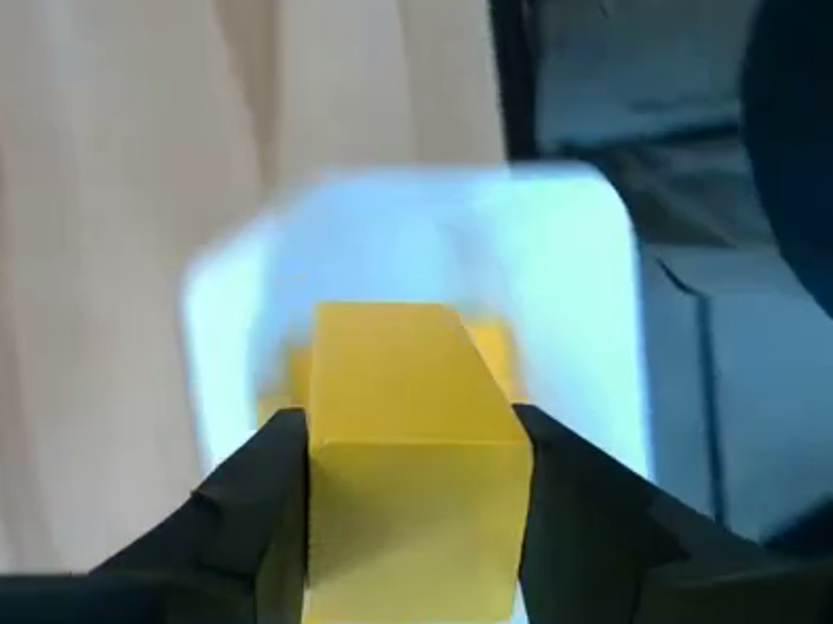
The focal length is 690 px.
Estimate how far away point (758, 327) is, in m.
1.67
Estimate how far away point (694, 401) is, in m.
1.54
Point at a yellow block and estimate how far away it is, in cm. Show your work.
Location: (418, 443)
Opposite edges: (311, 463), (530, 463)
Apparent size = 530 - 311 = 219 px
Physical size ≈ 2.9 cm
Depth = focal length * physical size / apparent size = 690 * 2.9 / 219 = 9.1 cm
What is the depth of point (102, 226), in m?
0.23
